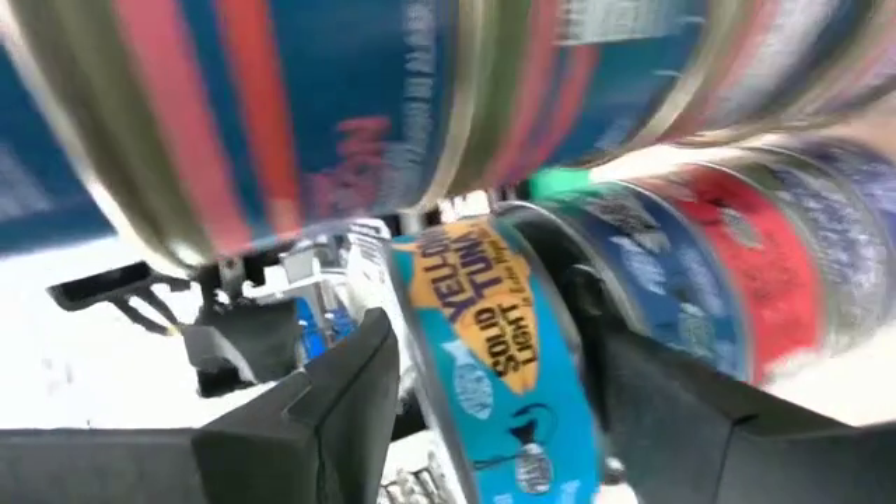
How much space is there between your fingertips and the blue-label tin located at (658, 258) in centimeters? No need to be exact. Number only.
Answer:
4
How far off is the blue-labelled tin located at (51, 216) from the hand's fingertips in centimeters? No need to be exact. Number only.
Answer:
8
